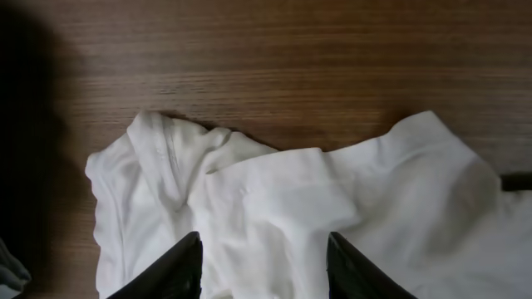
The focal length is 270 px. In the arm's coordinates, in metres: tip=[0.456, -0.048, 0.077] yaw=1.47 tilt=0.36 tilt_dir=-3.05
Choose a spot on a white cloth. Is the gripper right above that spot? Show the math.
White cloth: pixel (401, 190)
Where the gripper would land: (274, 188)
Gap right in the image: about 0.084 m
Gap up in the image: about -0.001 m
Image right, in the arm's axes = (cos(yaw), sin(yaw)) = (cos(1.47), sin(1.47)) = (0.101, 0.995)
Image up, in the arm's axes = (-sin(yaw), cos(yaw)) = (-0.995, 0.101)
Move = gap right * image right + gap up * image up = 0.084 * (0.101, 0.995) + (-0.001) * (-0.995, 0.101) = (0.009, 0.083) m
New position = tip + move = (0.456, -0.048) + (0.009, 0.083) = (0.465, 0.035) m
Length of the move = sqrt(0.009^2 + 0.083^2) = 0.083 m
Lined up (within 0.02 m)? 0.083 >= 0.02, so no
